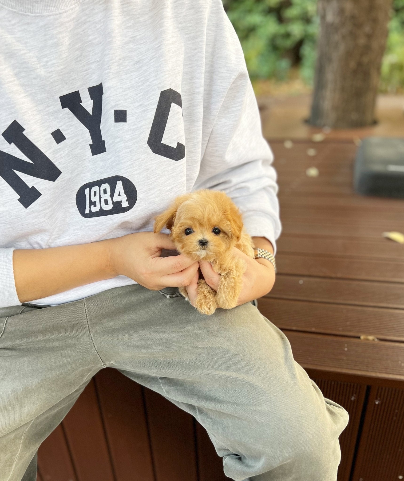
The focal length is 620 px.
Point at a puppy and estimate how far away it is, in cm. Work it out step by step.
Location: (210, 243)
Endpoints: (193, 192), (230, 308)
Apparent size = √((230 - 193)² + (308 - 192)²) = 122 px
Actual size ≈ 17.5 cm
Depth = focal length · actual size / apparent size = 620 · 17.5 / 122 = 88.9 cm
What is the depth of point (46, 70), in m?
0.905
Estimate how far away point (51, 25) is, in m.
0.892
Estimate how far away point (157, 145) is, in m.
0.941
